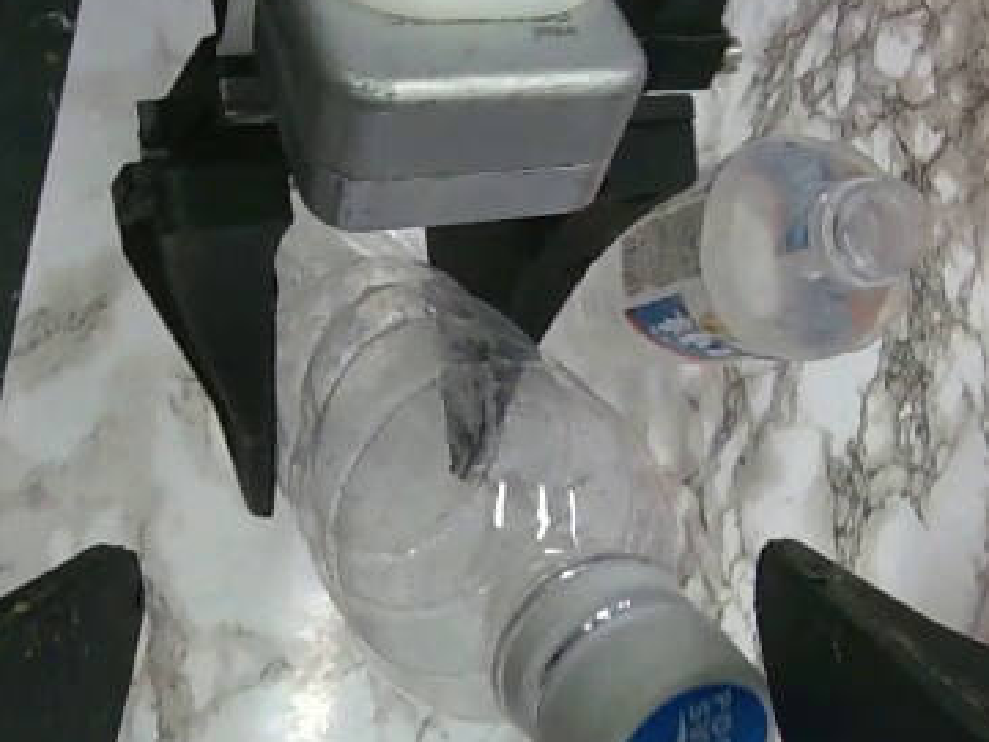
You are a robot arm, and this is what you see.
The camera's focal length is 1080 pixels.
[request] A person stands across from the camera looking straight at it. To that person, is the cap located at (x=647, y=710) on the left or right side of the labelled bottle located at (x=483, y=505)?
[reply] left
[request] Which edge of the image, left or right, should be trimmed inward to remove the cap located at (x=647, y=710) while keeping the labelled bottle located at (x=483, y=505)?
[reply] right
